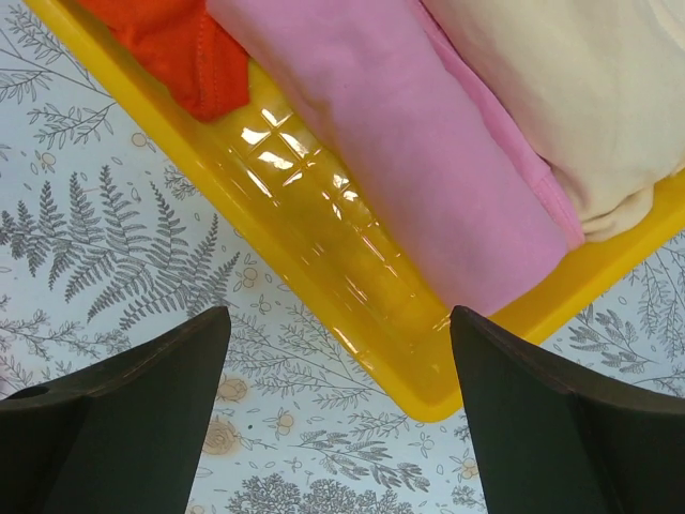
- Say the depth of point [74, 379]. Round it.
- Point [74, 379] sits about 8 centimetres away.
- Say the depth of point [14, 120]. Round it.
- Point [14, 120] sits about 25 centimetres away.
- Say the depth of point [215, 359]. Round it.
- Point [215, 359] sits about 13 centimetres away.
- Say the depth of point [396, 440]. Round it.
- Point [396, 440] sits about 31 centimetres away.
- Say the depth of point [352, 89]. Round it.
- Point [352, 89] sits about 20 centimetres away.
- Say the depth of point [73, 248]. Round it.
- Point [73, 248] sits about 26 centimetres away.
